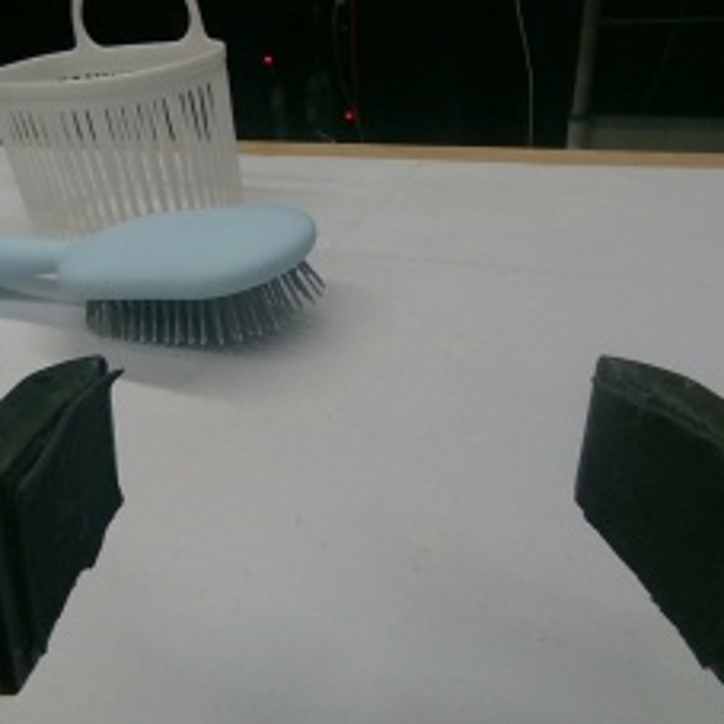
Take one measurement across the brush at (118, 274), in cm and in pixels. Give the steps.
Real size ≈ 4.9 cm
Edge pixels: (114, 226), (125, 340)
Apparent size = √((125 - 114)² + (340 - 226)²) = 115 px
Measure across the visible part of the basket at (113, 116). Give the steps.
Real size ≈ 11.8 cm
Edge pixels: (0, 134), (228, 86)
Apparent size = √((228 - 0)² + (134 - 86)²) = 233 px
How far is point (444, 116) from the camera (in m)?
1.736
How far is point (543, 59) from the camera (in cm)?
150.0
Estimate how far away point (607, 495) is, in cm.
9.6
